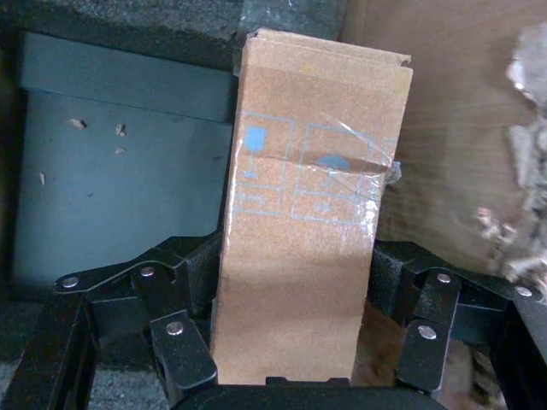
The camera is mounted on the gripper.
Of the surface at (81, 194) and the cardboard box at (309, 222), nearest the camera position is the cardboard box at (309, 222).
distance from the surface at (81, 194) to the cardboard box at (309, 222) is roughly 256 millimeters
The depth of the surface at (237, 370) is 132 millimeters.
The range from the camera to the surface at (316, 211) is 124 millimeters.
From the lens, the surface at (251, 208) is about 123 millimeters away.
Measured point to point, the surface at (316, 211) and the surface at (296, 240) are 12 millimeters apart.
